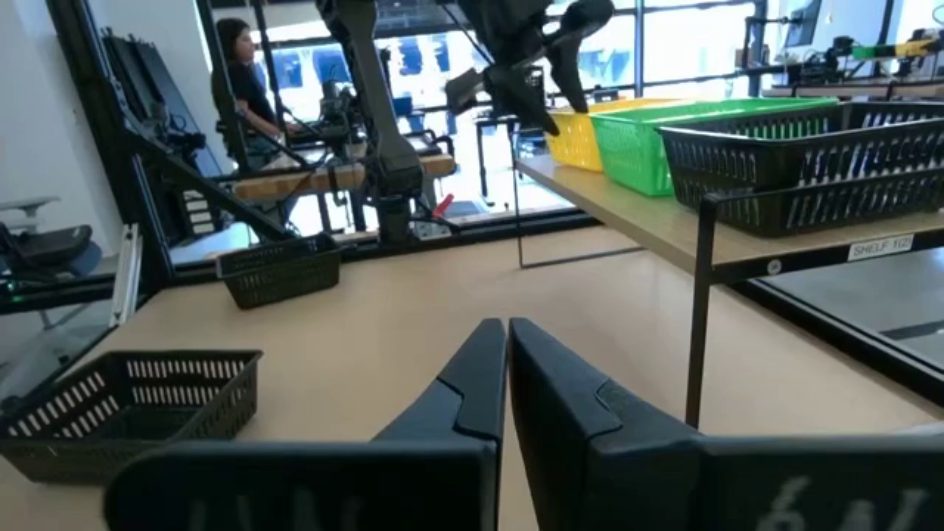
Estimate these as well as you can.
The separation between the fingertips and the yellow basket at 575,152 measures 15.7 in.
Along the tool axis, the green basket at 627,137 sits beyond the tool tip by 10.7 in.
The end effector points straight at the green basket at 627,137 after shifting 4.0 in right and 0.9 in up.
